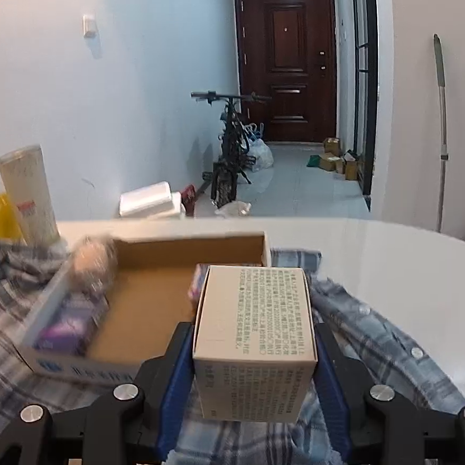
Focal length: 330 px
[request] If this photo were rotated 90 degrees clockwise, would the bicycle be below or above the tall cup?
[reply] below
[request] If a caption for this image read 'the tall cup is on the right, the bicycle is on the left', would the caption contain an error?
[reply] yes
